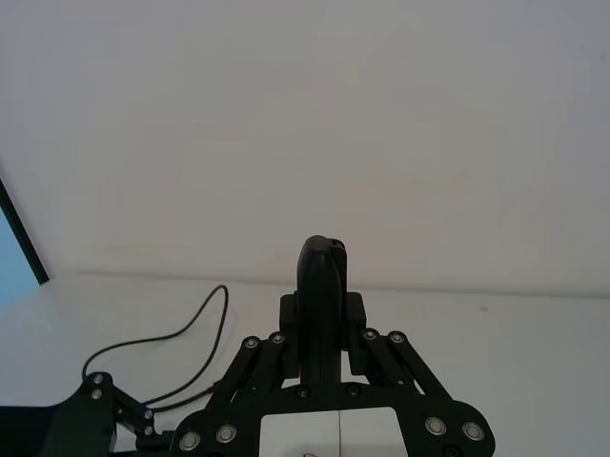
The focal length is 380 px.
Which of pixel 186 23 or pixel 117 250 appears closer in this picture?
pixel 186 23

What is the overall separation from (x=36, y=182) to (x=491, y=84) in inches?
28.66

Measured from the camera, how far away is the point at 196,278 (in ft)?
2.184

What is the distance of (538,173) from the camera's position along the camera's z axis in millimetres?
461

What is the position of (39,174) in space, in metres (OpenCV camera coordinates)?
(-0.463, -0.094, 0.642)

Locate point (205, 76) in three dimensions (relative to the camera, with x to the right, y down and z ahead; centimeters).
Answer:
(-13.6, -20.5, 50.1)

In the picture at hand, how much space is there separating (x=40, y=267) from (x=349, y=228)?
2.051ft

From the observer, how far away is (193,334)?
0.499m

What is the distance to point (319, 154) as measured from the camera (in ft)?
1.686

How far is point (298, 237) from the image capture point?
1.904 feet

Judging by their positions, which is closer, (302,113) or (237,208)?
(302,113)

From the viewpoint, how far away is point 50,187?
64.9cm

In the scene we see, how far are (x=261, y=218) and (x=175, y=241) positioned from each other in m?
0.171

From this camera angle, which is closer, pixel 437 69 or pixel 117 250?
pixel 437 69

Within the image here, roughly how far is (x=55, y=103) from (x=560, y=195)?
72.9 cm

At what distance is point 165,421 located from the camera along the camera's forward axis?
0.377 meters

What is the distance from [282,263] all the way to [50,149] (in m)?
0.426

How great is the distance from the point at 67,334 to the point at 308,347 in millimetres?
509

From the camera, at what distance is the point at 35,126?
23.53 inches

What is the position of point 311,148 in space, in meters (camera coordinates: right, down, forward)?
(0.006, -0.110, 0.512)

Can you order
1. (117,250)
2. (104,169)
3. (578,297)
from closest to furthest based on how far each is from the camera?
(578,297)
(104,169)
(117,250)

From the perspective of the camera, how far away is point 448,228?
520 mm

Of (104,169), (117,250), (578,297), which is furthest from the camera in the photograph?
(117,250)
